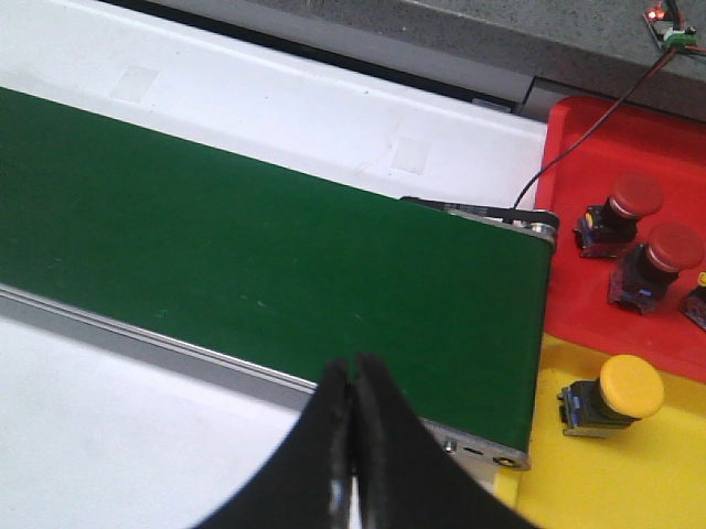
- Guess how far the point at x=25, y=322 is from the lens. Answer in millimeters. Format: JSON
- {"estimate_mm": 400}
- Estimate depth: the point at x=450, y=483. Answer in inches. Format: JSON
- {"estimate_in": 2.7}
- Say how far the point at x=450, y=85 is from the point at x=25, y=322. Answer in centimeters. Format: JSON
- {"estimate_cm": 43.0}
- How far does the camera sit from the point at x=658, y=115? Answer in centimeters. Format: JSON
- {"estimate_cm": 49.3}
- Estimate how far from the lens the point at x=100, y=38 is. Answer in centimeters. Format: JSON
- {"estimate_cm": 56.1}
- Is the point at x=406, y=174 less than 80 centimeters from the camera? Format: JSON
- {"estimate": true}
